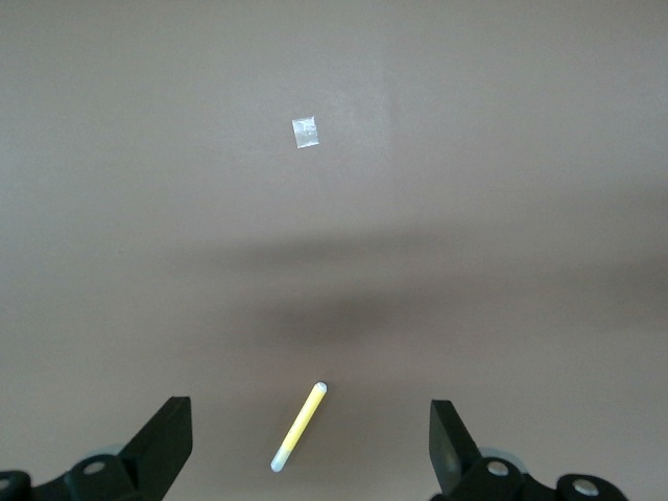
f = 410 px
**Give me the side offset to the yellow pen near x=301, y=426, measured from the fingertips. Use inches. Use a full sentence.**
Lining my fingers up with the yellow pen near x=301, y=426 takes a sideways move of 1.4 in left.

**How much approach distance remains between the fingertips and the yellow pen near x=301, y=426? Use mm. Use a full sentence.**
Moving straight along its axis, the tool tip reaches the level of the yellow pen near x=301, y=426 after 331 mm.

